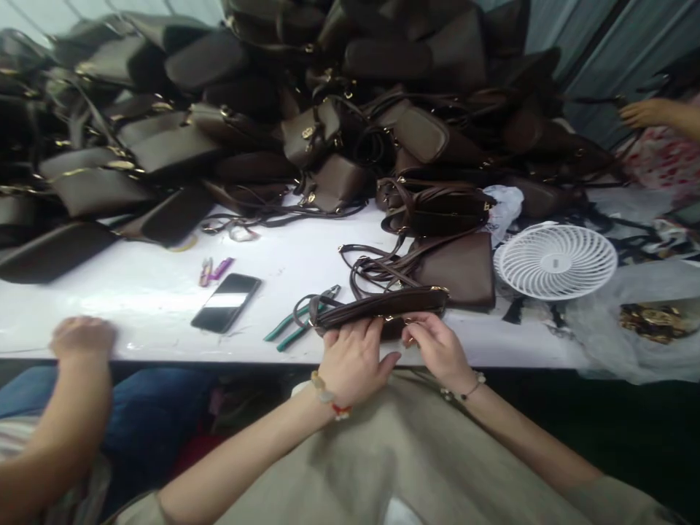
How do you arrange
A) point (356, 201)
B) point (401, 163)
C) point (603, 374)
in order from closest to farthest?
point (603, 374), point (401, 163), point (356, 201)

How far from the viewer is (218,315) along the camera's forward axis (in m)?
0.514

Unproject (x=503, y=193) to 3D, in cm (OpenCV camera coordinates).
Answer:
(35.6, -21.1, 50.2)

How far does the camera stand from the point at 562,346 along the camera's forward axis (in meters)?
0.390

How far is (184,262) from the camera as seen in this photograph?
0.612m

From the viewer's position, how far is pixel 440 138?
0.434m

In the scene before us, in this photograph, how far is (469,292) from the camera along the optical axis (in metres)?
0.403

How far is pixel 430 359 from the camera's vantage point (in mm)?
286

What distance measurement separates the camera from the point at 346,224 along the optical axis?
626 mm

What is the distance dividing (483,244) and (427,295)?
223 mm

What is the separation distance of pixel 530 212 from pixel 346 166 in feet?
1.496

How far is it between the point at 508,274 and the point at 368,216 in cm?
39.3

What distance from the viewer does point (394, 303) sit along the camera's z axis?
33.0 centimetres

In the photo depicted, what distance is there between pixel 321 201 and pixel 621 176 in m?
0.859

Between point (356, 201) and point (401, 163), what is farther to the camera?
point (356, 201)

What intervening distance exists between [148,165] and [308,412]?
786mm

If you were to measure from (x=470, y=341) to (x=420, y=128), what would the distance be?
58.3cm

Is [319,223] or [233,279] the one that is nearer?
[233,279]

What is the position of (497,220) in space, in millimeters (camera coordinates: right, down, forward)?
(346, -132, 508)

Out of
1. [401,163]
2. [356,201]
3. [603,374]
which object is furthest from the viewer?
[356,201]

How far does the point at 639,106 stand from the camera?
19.03 inches

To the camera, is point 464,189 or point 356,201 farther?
point 356,201

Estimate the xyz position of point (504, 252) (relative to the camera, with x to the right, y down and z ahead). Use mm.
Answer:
(260, -22, 363)
